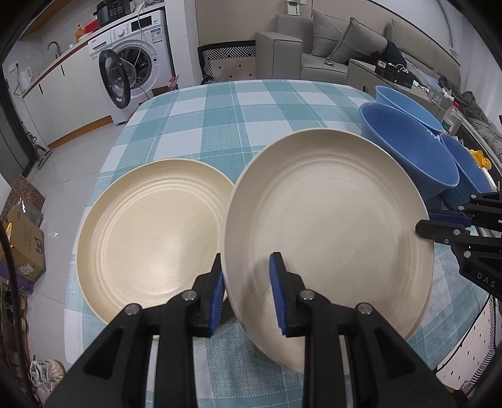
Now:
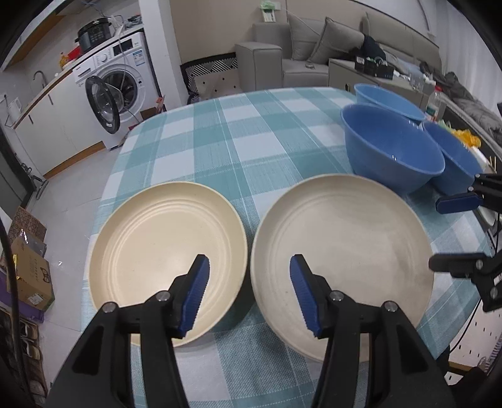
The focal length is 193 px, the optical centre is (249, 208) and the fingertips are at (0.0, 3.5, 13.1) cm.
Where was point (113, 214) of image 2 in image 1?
[109, 187]
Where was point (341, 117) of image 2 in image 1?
[360, 114]
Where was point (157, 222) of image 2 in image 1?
[155, 199]
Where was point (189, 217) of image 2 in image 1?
[190, 198]
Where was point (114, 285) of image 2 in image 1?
[102, 262]
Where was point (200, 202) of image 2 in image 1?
[203, 183]
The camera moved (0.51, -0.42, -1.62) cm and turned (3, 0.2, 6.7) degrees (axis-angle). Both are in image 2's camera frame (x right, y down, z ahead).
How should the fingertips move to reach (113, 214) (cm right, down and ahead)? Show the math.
Match in image 1: (109, 187)
Lens distortion: too large to triangulate
Depth by eye ~ 21.3 cm
Right of the camera ~ -18.4 cm
Down from the camera ~ 0.8 cm
Offset = (right, down, depth) - fingertips = (-18.4, 0.8, 21.3) - (0.0, 3.5, 13.1) = (-18.4, -2.7, 8.2) cm
Is that point where the fingertips would close? no
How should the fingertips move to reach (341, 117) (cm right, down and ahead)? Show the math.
Match in image 1: (360, 114)
Lens distortion: too large to triangulate
Depth by eye ~ 20.5 cm
Right of the camera ~ 11.7 cm
Down from the camera ~ -11.6 cm
Offset = (right, down, depth) - fingertips = (11.7, -11.6, 20.5) - (0.0, 3.5, 13.1) = (11.7, -15.1, 7.4) cm
Is that point where the fingertips would close? no
